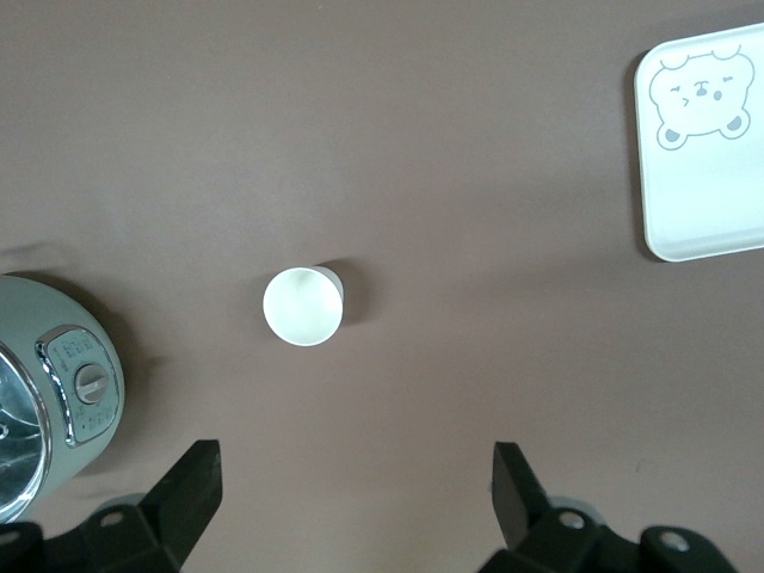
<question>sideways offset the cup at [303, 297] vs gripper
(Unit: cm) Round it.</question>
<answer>Should be 7 cm left.</answer>
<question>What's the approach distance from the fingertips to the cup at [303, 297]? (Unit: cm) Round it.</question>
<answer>28 cm or so.</answer>
